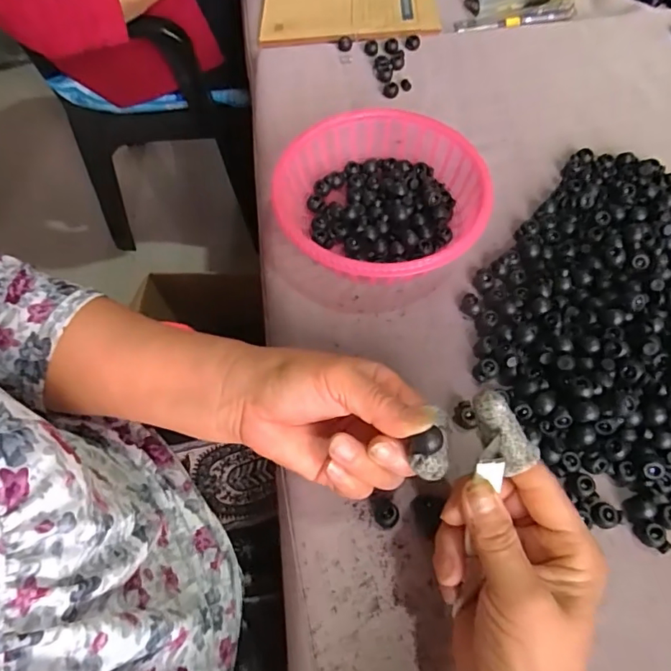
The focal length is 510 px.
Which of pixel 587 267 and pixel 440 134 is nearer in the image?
pixel 587 267

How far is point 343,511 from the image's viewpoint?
0.334 metres

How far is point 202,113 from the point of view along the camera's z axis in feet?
2.868

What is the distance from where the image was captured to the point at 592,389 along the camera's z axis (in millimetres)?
332

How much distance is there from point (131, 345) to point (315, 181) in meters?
0.228

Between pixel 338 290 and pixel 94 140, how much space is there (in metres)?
0.751

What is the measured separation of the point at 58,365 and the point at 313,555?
0.200 m

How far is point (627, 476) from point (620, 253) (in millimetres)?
169

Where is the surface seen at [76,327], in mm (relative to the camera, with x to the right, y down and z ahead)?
(-163, -5, 319)

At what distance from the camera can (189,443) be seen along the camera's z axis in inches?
17.49

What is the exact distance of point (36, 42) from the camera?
0.650 meters

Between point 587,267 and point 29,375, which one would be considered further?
point 587,267

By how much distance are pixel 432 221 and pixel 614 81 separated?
29.0 cm

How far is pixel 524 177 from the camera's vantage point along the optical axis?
1.552ft

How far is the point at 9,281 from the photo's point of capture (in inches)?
12.84

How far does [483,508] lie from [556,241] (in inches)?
10.54

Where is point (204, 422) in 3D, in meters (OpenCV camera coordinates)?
(-0.078, 0.052, 0.303)

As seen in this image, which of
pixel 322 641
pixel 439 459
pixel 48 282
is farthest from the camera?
pixel 48 282

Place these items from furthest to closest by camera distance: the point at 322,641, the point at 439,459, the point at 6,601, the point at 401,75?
the point at 401,75 → the point at 322,641 → the point at 439,459 → the point at 6,601

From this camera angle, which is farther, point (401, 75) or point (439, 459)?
point (401, 75)

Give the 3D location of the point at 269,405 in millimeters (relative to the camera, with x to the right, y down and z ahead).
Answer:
(-36, 38, 278)

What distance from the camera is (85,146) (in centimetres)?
94.9

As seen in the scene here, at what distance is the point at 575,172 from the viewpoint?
0.464 metres
